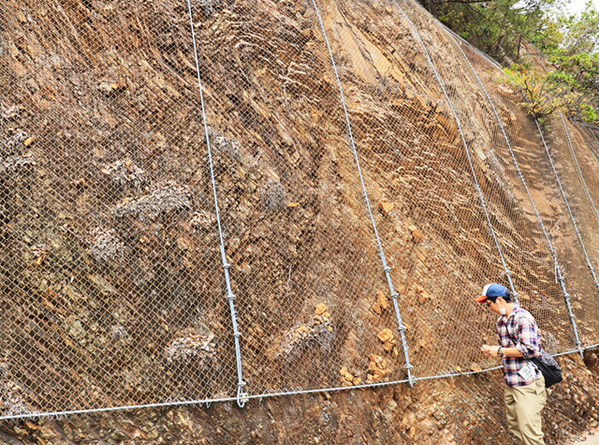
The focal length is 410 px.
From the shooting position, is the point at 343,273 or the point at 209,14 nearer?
the point at 343,273

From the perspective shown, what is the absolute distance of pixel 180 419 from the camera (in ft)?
10.1

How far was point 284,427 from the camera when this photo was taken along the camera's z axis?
11.0ft

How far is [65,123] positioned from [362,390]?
371 cm

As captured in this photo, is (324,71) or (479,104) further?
(479,104)

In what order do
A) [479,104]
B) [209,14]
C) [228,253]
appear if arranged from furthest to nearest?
[479,104] > [209,14] > [228,253]

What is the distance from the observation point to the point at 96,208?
3.58 meters

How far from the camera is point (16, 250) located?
128 inches

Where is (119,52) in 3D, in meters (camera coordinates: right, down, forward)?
(-1.92, -1.81, 4.34)

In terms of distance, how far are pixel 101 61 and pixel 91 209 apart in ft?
5.64

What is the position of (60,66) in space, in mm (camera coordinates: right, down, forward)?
(-2391, -1554, 4062)

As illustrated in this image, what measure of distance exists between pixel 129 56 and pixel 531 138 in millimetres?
6322

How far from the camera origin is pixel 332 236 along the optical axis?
4.30 meters

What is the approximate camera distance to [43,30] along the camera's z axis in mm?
4160

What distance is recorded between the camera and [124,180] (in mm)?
3773

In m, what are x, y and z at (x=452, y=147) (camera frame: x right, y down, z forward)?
(2.10, -1.03, 5.57)

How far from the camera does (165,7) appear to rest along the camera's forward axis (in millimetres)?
4742

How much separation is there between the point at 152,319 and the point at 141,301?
0.60ft

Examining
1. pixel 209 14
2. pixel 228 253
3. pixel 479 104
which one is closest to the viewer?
pixel 228 253

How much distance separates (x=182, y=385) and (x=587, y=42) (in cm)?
1121

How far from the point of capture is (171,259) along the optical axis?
363cm

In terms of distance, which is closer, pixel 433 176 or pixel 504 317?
pixel 504 317

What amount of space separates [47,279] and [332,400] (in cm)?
258
